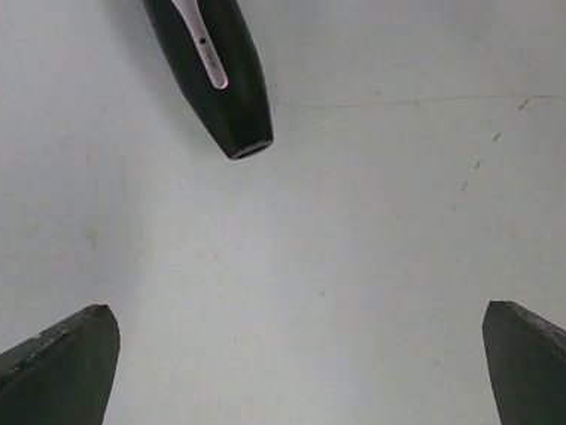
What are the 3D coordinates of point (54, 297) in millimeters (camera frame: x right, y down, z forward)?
(-106, 40, 299)

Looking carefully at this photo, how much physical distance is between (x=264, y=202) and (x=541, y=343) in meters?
0.192

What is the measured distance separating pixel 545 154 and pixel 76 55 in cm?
22.3

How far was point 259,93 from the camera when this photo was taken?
0.274 metres

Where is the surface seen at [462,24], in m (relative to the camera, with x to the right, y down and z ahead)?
(0.082, -0.086, 0.293)

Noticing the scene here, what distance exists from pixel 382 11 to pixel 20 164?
18.4cm

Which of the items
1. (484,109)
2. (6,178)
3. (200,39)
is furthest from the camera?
(6,178)

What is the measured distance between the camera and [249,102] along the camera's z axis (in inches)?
10.67

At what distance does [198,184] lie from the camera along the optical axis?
298 mm

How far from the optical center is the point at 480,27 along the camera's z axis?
0.957 ft

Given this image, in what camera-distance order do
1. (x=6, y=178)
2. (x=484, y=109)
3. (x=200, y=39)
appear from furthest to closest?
(x=6, y=178)
(x=484, y=109)
(x=200, y=39)

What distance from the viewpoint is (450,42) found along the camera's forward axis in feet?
0.960

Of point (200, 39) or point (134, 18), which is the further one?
point (134, 18)

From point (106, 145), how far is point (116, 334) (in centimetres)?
17.0

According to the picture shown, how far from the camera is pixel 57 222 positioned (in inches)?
11.92

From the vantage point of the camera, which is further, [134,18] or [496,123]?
[134,18]

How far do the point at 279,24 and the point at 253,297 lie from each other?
0.416ft

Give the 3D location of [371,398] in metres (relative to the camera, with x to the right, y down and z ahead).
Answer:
(0.039, 0.082, 0.279)

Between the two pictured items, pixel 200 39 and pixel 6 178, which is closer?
pixel 200 39

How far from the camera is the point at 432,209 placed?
28.5 centimetres

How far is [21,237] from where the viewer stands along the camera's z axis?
304 millimetres

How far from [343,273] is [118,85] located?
0.138 m

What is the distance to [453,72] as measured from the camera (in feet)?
0.954
